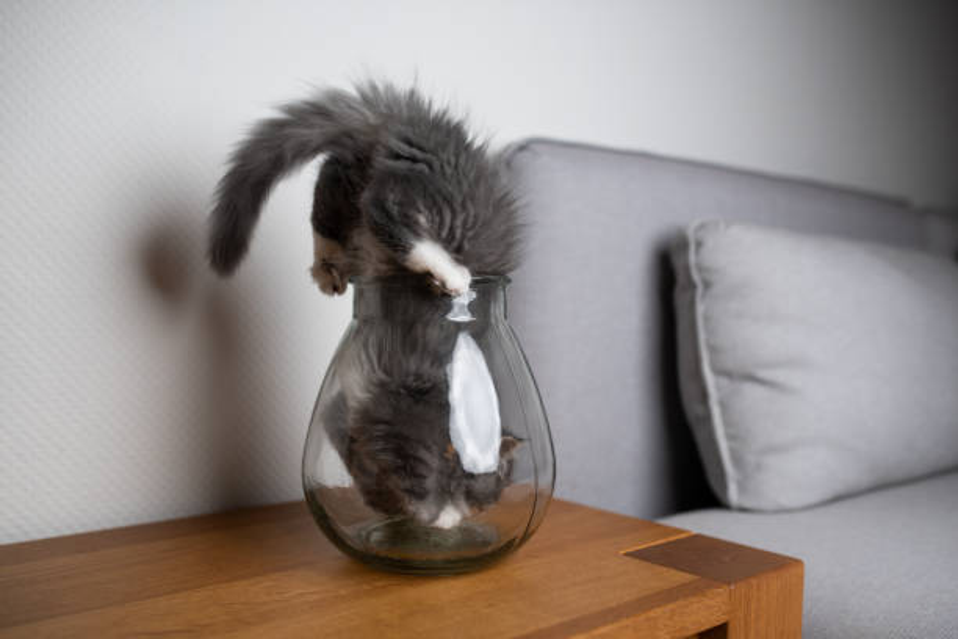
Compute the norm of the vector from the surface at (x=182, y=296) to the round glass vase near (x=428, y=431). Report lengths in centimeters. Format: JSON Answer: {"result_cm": 34.8}
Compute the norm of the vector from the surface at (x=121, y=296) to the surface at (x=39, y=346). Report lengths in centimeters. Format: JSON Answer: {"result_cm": 8.5}
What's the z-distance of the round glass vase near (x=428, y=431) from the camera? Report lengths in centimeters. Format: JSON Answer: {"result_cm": 81.6}
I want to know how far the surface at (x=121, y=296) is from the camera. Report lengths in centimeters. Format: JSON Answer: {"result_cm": 99.9}
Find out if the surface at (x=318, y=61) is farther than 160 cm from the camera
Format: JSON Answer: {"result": false}
